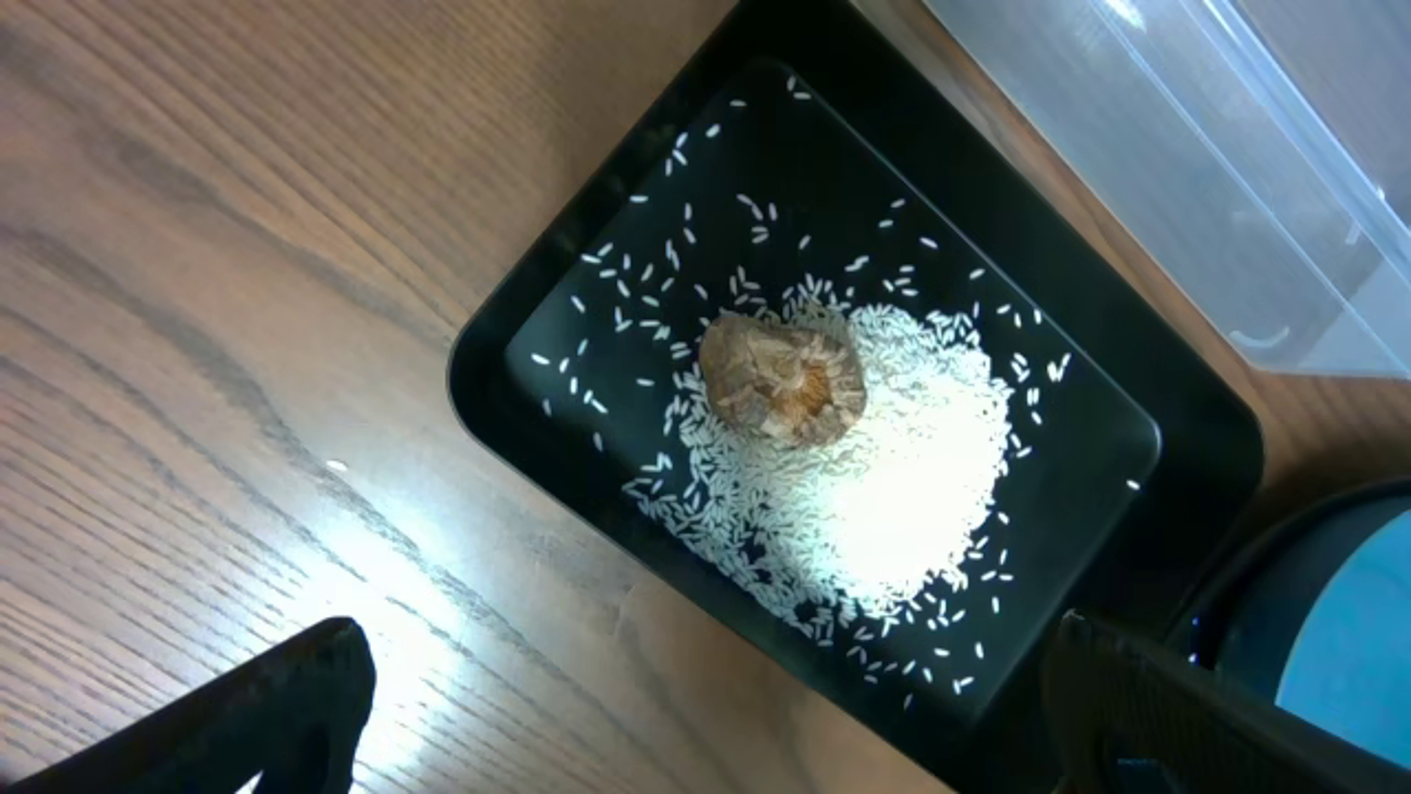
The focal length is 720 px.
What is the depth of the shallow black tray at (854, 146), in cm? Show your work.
Actual size ≈ 19.4 cm
Edge pixels: (715, 614), (1030, 191)
Size in pixels = √((1030 - 715)² + (614 - 191)²) = 527 px
Depth = focal length · actual size / size in pixels = 720 · 19.4 / 527 = 26.5 cm
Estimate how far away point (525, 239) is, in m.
0.256
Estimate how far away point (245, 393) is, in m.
0.239
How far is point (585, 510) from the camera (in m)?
0.245
